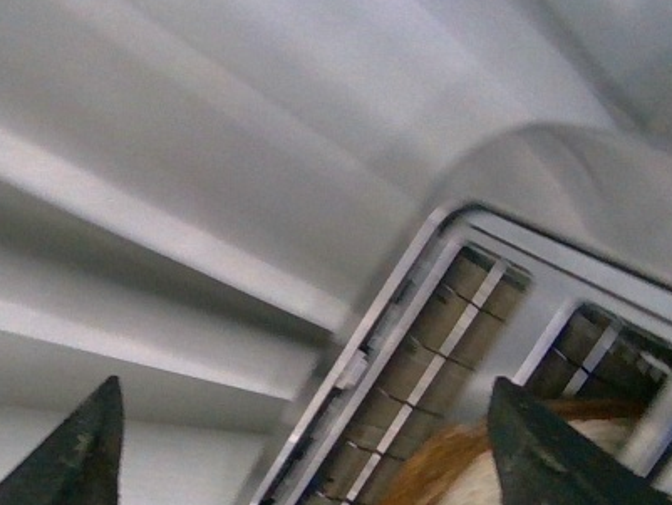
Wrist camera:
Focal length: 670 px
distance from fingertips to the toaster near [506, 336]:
0.152 metres
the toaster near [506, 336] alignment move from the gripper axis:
0.083 metres right and 0.071 metres down
